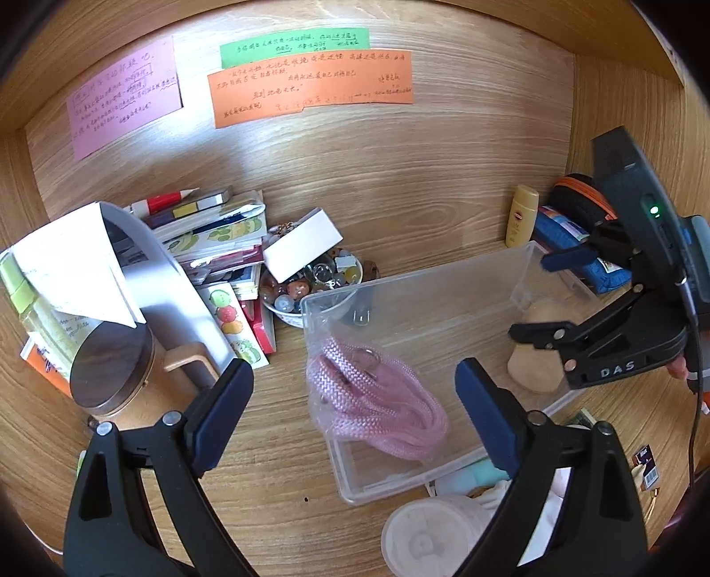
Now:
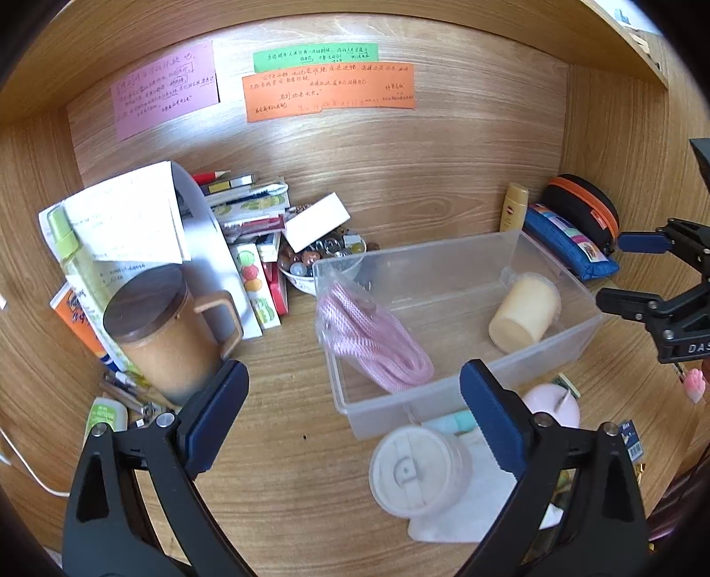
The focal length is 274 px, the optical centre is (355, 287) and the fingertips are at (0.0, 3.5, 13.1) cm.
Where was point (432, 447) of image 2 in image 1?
[450, 524]
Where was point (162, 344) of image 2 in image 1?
[134, 415]
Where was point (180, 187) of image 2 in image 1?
[126, 227]
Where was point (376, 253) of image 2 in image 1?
[374, 283]
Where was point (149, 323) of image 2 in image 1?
[115, 394]
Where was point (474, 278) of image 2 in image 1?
[484, 298]
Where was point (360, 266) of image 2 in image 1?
[356, 297]
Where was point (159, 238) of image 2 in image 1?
[106, 296]
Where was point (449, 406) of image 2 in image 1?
[465, 461]
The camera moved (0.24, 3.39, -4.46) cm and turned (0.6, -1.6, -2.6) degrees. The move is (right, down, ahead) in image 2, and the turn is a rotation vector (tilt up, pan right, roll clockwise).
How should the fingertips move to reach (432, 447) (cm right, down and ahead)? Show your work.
Same point in image 1: (450, 524)
Lens distortion: too large to triangulate
Depth ≈ 14.0 cm
Right of the camera ≈ 4.6 cm
Down from the camera ≈ 9.7 cm
From the fingertips = (right, down, depth) − fingertips = (4.6, 9.7, 14.0) − (0.0, 3.5, 13.1) = (4.6, 6.2, 0.9) cm
Between the fingers? no
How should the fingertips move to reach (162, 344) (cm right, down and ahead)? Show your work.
Same point in image 1: (134, 415)
Lens distortion: too large to triangulate
Depth ≈ 16.8 cm
Right of the camera ≈ -14.8 cm
Down from the camera ≈ 4.4 cm
From the fingertips = (right, down, depth) − fingertips = (-14.8, 4.4, 16.8) − (0.0, 3.5, 13.1) = (-14.8, 0.9, 3.7) cm
Between the fingers? no
